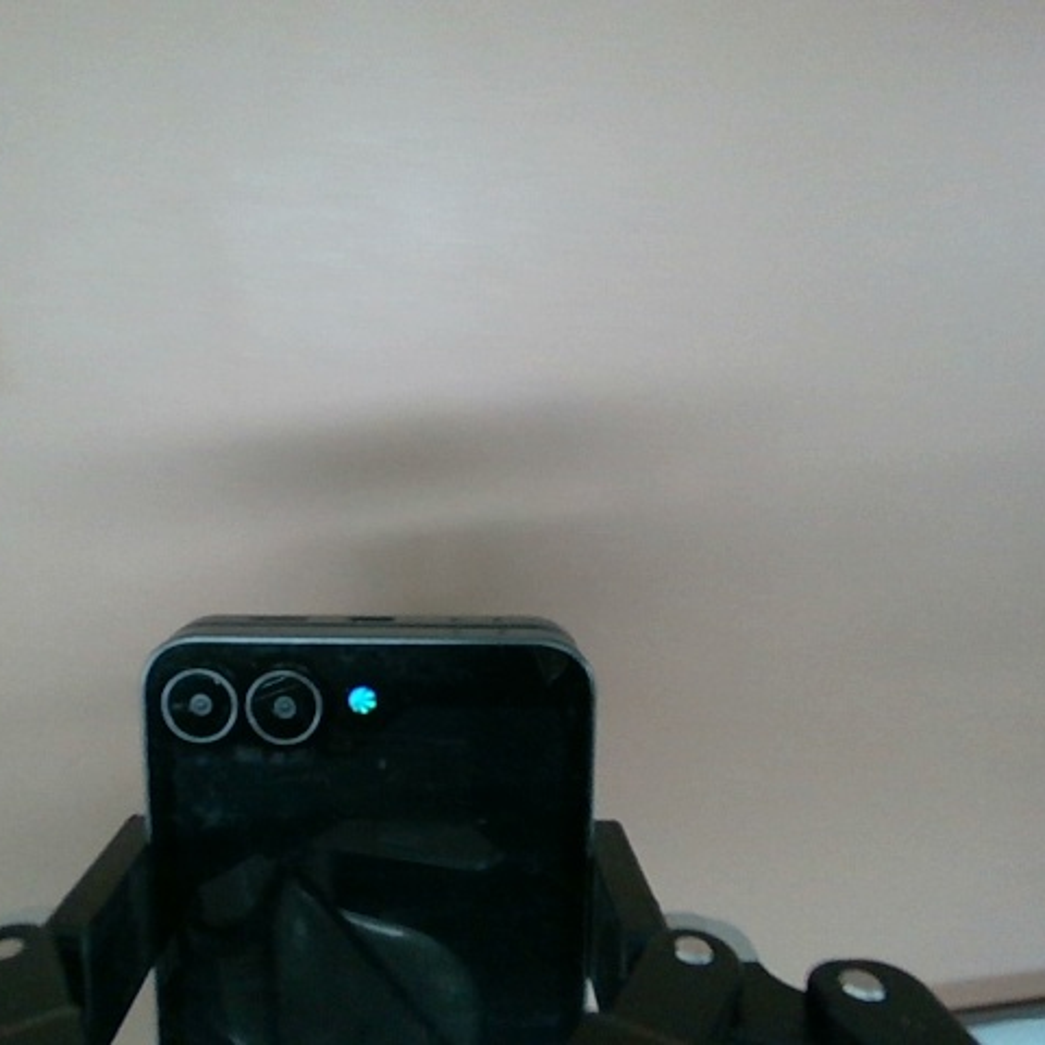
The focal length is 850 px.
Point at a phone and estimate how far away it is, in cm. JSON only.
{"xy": [373, 782], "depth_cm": 14.2}
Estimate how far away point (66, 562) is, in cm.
33.6
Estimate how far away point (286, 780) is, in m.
0.142
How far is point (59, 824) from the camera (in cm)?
36.2
